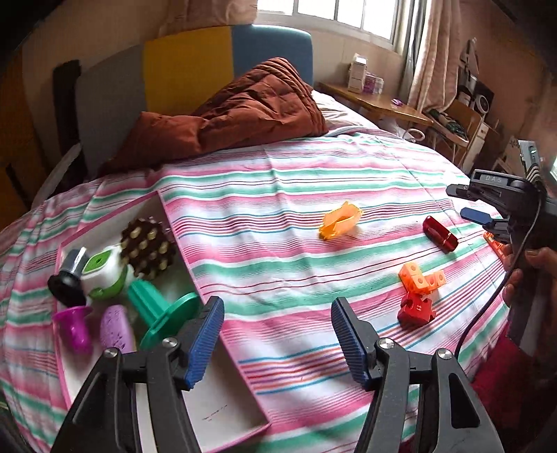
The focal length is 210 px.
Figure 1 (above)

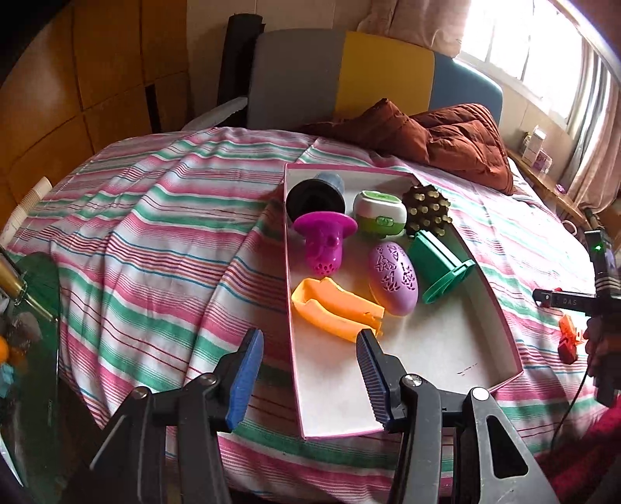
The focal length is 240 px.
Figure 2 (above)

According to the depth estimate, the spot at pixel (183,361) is fifteen centimetres from the camera.
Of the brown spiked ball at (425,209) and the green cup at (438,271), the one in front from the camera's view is the green cup.
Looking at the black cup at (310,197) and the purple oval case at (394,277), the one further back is the black cup.
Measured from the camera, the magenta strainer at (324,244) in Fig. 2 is nineteen centimetres away.
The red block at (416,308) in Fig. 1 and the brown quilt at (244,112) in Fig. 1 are forty-four centimetres apart.
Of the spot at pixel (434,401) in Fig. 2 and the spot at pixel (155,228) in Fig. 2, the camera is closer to the spot at pixel (434,401) in Fig. 2.
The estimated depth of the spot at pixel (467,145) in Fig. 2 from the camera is thirty-nine centimetres.
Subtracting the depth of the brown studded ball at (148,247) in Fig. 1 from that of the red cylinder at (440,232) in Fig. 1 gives nine centimetres.
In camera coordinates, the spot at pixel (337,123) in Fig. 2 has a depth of forty-one centimetres.
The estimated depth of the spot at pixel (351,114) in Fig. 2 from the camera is eighty centimetres.
